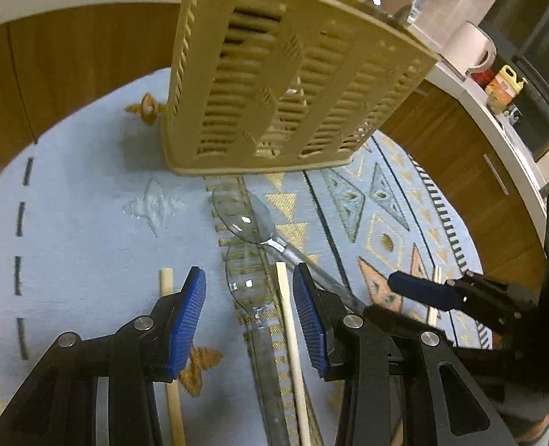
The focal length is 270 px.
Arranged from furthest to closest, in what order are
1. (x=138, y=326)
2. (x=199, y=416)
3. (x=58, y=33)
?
(x=58, y=33)
(x=199, y=416)
(x=138, y=326)

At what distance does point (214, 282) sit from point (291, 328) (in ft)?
0.194

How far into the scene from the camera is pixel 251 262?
0.581ft

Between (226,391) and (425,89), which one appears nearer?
(226,391)

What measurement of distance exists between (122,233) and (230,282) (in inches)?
3.05

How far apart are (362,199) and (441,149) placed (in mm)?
717

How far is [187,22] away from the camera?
0.302 feet

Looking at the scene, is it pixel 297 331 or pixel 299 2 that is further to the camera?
pixel 297 331

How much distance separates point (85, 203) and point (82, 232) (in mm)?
22

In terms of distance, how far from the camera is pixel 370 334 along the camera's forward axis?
74 mm

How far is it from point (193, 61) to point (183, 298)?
0.109 m

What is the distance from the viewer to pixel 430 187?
1.037 feet

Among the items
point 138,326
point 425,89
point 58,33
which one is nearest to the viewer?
point 138,326

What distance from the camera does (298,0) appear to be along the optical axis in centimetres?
8.5

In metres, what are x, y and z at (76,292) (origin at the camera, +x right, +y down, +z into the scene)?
(-0.117, 0.044, 0.122)

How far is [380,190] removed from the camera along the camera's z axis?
26.6 centimetres

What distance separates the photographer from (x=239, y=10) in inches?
3.38

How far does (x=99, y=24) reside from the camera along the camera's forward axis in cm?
18.7

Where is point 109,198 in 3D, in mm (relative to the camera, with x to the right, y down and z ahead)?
(-112, -15, 155)

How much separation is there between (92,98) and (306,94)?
0.318 m

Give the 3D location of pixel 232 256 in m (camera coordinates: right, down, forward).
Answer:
(-0.028, 0.022, 0.174)

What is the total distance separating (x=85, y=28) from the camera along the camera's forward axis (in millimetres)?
182
